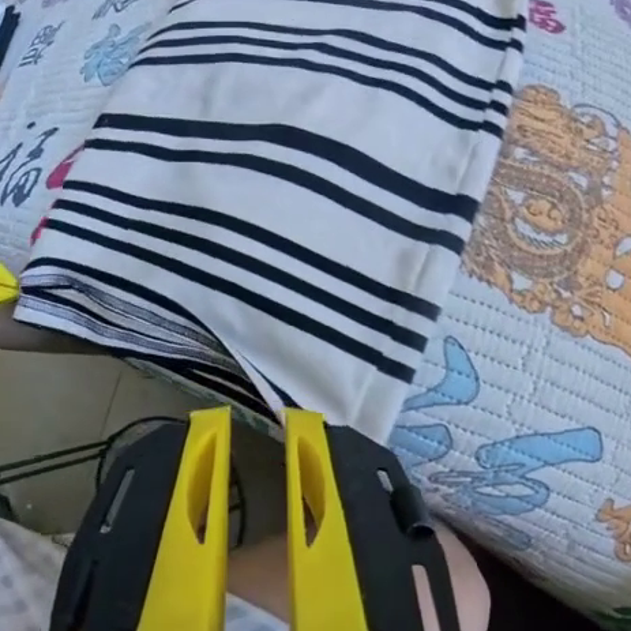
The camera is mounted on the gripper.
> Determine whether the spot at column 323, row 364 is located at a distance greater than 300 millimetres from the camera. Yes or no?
No
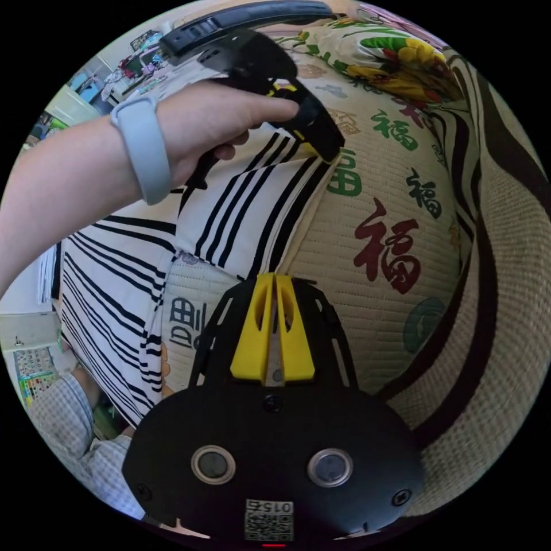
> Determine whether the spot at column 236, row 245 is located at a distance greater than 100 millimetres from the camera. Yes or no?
Yes
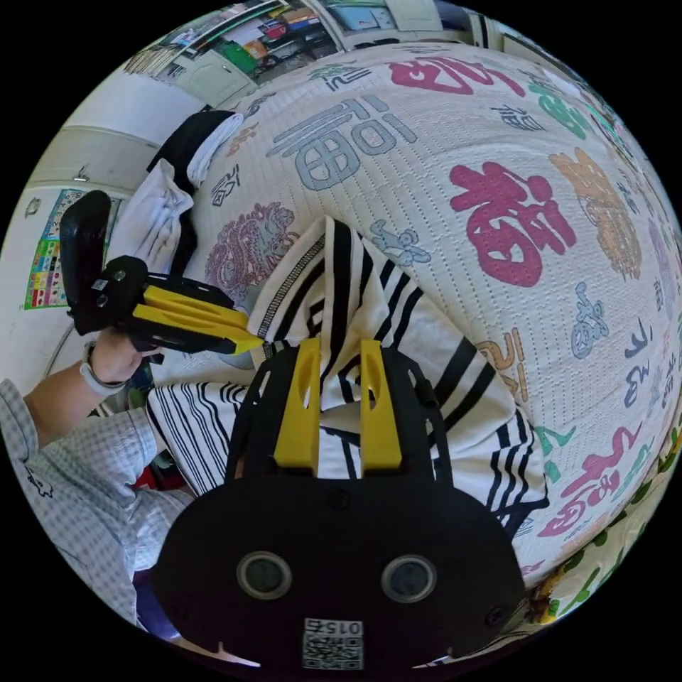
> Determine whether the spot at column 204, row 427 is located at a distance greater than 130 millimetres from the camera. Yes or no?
Yes
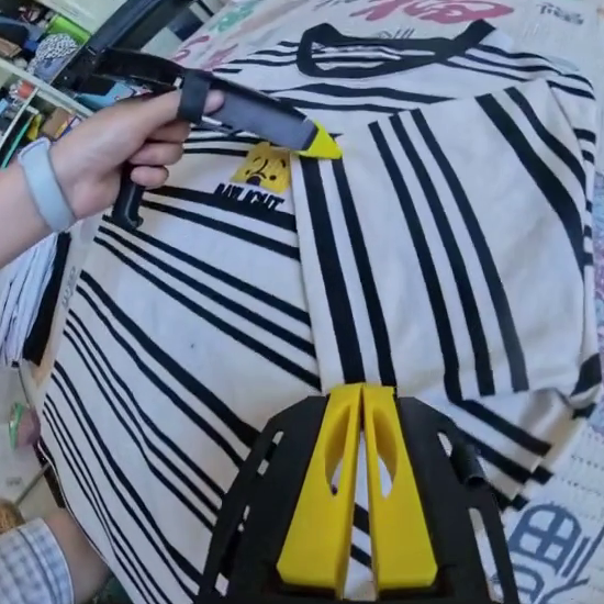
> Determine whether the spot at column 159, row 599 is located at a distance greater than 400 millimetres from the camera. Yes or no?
No
